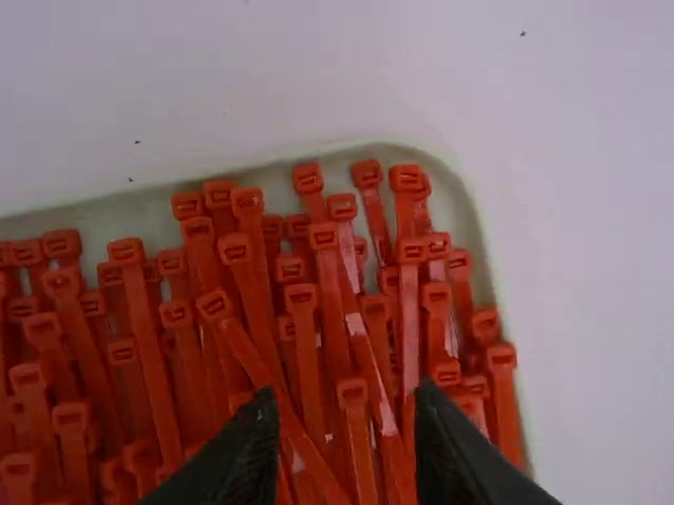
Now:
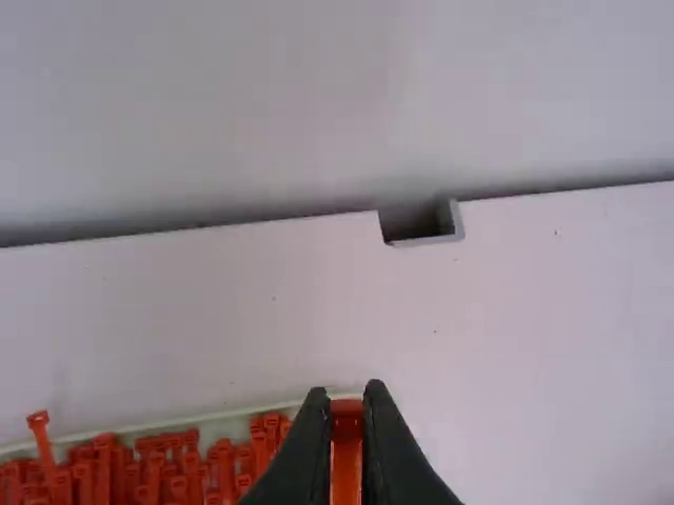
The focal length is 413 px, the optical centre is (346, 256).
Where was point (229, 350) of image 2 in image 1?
[121, 78]
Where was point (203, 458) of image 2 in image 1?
[91, 277]
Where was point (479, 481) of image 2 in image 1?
[611, 289]
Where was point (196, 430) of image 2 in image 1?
[70, 229]
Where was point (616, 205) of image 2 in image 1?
out of view
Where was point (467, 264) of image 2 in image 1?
out of view
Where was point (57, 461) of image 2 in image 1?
out of view
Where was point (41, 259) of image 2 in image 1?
out of view
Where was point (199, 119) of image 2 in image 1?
out of view
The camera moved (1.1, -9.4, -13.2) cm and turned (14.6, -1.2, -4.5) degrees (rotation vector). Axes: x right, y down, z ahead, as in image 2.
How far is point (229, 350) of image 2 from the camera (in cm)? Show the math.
Match in image 1: (121, 78)
Lens distortion: small
With the camera's turn undone = (121, 78) rotated by (-14.6, 1.2, 4.5) degrees = (158, 179)
Disparity in y = 179 − 350 = -171 px
Pixels from centre = 179 − 256 = -77 px
Depth = (focal length × move down − pixels from centre × move ahead) / disparity = (413 × (-9.4) − (-77) × (-13.2)) / (-171) = (-3882.2 − 1016.4) / (-171) = -4898.6 / (-171) = 28.6 cm
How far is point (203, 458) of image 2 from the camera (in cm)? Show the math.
Match in image 1: (91, 277)
Lens distortion: small
With the camera's turn undone = (91, 277) rotated by (-14.6, 1.2, 4.5) degrees = (88, 364)
Disparity in x = 88 − 203 = -115 px
Pixels from centre = 88 − 346 = -258 px
Depth = (focal length × move right − pixels from centre × move ahead) / disparity = (413 × 1.1 − (-258) × (-13.2)) / (-115) = (454.3 − 3405.6) / (-115) = -2951.3 / (-115) = 25.7 cm
